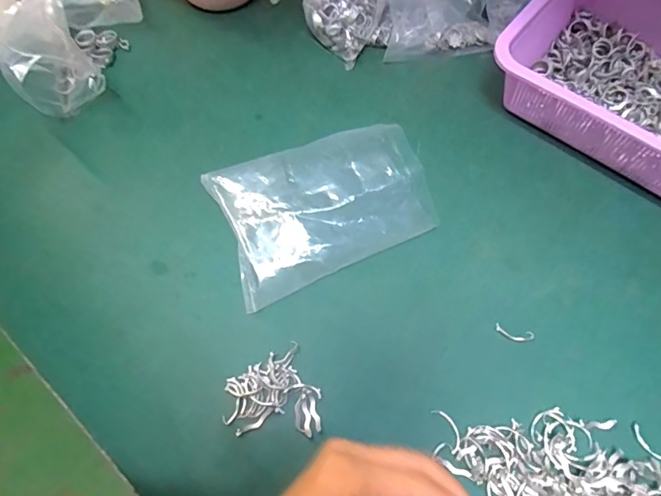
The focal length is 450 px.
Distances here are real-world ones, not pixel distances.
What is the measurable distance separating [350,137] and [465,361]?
227mm

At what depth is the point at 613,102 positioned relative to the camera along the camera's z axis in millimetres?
485

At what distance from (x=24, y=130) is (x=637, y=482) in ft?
2.10

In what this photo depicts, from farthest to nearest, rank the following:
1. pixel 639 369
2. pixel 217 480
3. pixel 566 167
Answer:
pixel 566 167 → pixel 639 369 → pixel 217 480

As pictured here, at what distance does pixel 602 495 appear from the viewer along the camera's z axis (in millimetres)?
328

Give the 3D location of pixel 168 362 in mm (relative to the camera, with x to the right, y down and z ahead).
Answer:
(-140, 99, 387)

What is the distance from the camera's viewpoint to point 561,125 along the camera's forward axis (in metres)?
0.47

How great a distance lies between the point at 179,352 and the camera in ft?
1.28

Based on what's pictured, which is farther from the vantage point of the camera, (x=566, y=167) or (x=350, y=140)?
(x=566, y=167)

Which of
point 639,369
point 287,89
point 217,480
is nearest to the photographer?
point 217,480

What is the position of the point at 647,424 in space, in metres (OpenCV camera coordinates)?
(0.255, 0.142, 0.359)

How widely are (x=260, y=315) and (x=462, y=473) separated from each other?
0.20 m

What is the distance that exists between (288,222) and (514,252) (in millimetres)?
216

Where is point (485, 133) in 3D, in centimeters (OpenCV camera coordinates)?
(16.8, -12.5, 48.7)

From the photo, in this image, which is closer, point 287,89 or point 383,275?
point 383,275

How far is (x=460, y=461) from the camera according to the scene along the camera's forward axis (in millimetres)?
346

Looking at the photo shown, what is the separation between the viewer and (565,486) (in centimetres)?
33.3

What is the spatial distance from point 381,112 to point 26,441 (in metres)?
1.04

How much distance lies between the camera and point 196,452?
0.35 metres

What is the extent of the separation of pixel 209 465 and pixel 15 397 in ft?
3.05

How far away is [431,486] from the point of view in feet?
0.67

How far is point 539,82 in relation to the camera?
1.497 feet

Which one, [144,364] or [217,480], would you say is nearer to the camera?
[217,480]
